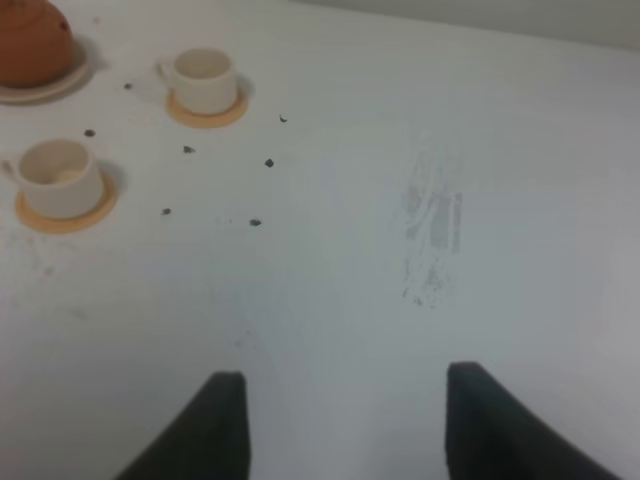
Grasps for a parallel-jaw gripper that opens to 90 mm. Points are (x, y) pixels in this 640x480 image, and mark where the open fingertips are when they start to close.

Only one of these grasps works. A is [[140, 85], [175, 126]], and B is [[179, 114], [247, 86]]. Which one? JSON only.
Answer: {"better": "B", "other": "slips"}

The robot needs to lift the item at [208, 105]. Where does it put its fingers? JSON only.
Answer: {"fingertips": [[153, 95], [249, 89]]}

